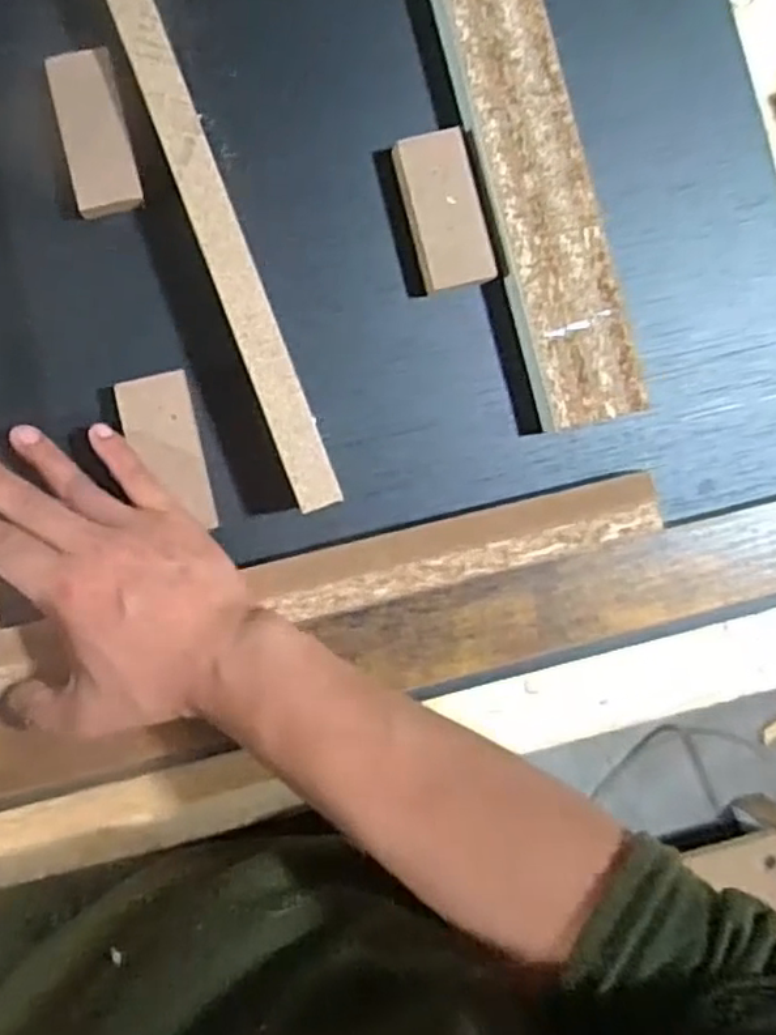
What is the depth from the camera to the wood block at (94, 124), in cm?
41.3
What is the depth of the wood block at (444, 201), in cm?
41.7
